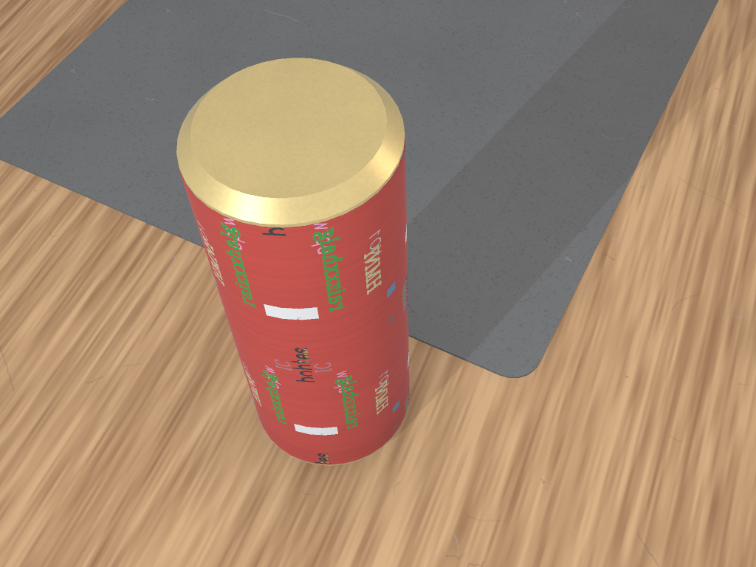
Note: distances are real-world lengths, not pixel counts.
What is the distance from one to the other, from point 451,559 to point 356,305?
0.335 ft

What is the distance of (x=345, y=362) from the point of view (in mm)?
240

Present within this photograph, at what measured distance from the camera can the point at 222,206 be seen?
0.192 metres

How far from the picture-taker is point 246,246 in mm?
199

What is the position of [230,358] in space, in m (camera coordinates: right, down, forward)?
(-0.054, 0.027, 0.323)

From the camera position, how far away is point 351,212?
0.193m

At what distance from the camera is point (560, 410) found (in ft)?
1.003

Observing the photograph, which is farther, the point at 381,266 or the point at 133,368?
the point at 133,368

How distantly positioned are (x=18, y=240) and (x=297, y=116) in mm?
202

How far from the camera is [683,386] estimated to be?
0.309m

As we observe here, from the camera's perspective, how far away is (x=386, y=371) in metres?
0.259

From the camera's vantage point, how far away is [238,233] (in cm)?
19.6

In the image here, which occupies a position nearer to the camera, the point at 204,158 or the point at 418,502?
the point at 204,158

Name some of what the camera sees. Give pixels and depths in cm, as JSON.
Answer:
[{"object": "can", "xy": [308, 248], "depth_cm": 19.7}]

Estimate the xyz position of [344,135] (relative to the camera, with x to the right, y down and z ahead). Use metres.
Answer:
(-0.008, -0.033, 0.199)

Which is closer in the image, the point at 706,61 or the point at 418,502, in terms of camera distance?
the point at 418,502

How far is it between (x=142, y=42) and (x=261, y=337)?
0.247 meters
